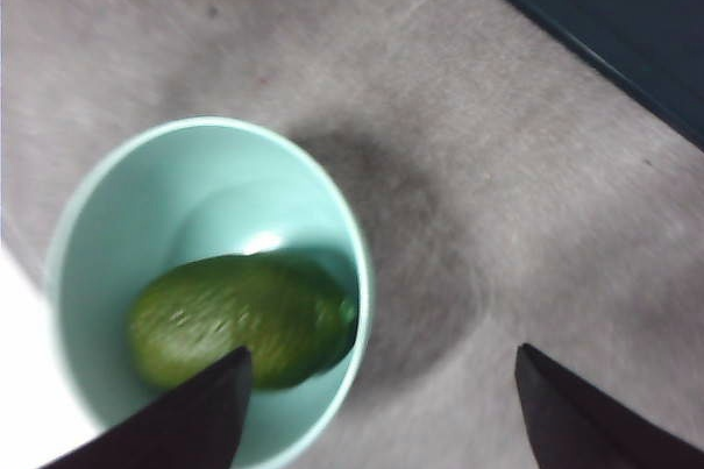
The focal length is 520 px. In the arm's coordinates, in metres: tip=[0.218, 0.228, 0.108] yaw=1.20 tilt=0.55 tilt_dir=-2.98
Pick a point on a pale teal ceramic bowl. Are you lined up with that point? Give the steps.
Pale teal ceramic bowl: at (194, 189)
Going straight down, the gripper lands at: (448, 334)
Gap right in the picture: about -0.098 m
Gap up in the picture: about 0.056 m
Picture right, in the arm's axes = (cos(yaw), sin(yaw)) = (cos(1.20), sin(1.20)) = (0.362, 0.932)
Picture up, in the arm's axes = (-sin(yaw), cos(yaw)) = (-0.932, 0.362)
Move = gap right * picture right + gap up * picture up = -0.098 * (0.362, 0.932) + 0.056 * (-0.932, 0.362) = (-0.088, -0.071) m
New position = tip + move = (0.218, 0.228) + (-0.088, -0.071) = (0.130, 0.157) m
Length of the move = sqrt((-0.088)^2 + (-0.071)^2) = 0.113 m
Lined up (within 0.02 m)? 0.113 >= 0.02, so no
